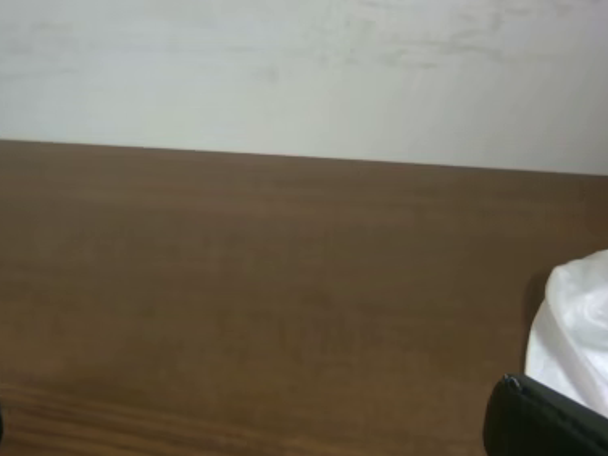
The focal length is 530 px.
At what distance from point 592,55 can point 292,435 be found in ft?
1.59

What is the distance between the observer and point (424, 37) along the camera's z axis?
55.5cm

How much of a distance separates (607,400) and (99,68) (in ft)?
1.87

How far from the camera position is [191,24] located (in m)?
0.56

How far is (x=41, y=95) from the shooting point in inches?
24.06

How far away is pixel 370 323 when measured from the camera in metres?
0.38

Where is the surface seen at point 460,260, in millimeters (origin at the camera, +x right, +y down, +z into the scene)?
(128, 26, 455)

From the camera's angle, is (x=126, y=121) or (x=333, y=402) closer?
(x=333, y=402)

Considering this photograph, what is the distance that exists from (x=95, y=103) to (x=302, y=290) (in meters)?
0.38

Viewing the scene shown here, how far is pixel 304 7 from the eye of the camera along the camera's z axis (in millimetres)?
546

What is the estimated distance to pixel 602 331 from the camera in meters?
0.37

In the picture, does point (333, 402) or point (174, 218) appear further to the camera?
point (174, 218)

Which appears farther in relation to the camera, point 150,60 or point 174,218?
point 150,60

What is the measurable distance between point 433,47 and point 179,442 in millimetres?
459

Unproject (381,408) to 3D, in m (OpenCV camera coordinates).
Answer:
(0.044, 0.105, 0.318)

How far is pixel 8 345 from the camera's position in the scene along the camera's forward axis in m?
0.34

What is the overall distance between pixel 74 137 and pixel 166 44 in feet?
0.59

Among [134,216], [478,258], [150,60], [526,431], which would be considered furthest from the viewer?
[150,60]

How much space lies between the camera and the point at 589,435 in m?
0.07

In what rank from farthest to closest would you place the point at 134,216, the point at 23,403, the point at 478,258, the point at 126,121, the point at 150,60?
the point at 126,121 → the point at 150,60 → the point at 134,216 → the point at 478,258 → the point at 23,403

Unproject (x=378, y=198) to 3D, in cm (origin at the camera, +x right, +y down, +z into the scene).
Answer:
(7.3, -3.0, 54.3)

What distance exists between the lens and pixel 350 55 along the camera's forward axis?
0.57m

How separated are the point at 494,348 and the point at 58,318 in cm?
30.2
